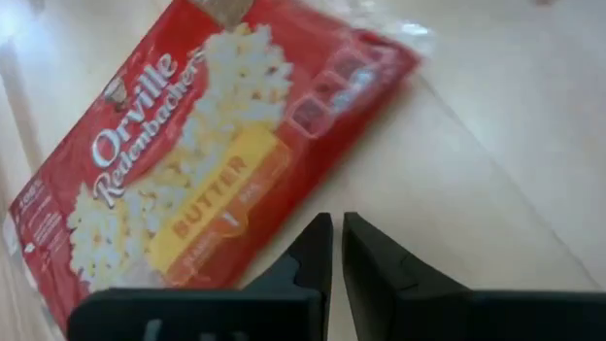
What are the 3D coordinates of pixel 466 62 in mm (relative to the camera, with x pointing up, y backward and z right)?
(34, -99, 52)

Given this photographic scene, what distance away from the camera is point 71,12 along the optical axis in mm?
180

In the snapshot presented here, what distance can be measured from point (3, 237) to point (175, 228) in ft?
0.358

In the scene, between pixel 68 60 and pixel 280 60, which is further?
pixel 68 60

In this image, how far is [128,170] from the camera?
12.2 cm

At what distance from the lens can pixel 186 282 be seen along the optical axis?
4.21 inches

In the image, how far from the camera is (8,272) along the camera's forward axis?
0.150 metres

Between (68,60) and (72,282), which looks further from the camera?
(68,60)

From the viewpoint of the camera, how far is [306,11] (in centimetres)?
10.8

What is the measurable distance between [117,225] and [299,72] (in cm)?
9.1

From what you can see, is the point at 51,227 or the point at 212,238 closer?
the point at 212,238

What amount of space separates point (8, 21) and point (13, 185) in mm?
118

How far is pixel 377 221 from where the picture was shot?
0.102 metres

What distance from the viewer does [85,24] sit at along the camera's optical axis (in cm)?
17.2

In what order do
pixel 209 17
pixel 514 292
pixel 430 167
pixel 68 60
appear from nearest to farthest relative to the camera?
pixel 514 292
pixel 430 167
pixel 209 17
pixel 68 60

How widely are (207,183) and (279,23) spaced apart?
0.061 m

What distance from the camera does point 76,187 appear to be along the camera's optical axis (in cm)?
13.4

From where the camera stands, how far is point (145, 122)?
0.404 feet

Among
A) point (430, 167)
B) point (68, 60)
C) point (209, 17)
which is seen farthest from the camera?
point (68, 60)

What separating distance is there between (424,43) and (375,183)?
5.0 cm

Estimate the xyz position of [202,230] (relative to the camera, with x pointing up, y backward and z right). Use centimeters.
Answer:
(-2.0, -10.7, -3.4)

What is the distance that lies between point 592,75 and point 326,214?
8.7cm

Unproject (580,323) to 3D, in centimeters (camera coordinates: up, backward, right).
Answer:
(-1.7, -3.4, 3.1)
